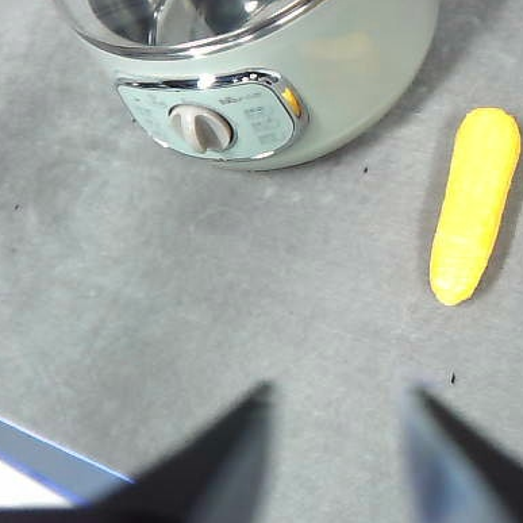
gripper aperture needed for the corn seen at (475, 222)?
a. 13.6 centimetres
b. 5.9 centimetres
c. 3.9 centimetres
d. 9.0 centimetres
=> c
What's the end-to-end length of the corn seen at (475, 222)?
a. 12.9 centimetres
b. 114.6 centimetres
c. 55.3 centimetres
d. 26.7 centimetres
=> a
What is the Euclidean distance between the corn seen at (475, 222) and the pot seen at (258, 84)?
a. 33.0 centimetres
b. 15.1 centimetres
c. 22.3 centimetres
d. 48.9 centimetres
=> b
